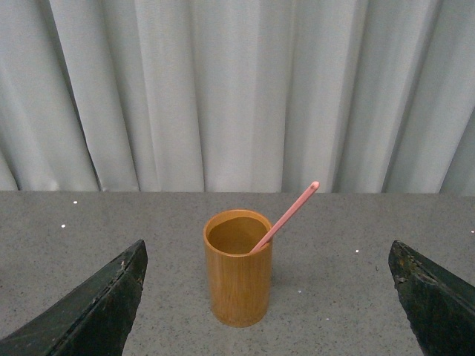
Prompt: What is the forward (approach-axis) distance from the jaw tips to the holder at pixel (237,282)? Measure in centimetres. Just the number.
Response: 15.5

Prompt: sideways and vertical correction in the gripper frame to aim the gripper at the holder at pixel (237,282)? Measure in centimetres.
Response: 0.8 to the left; 19.5 down

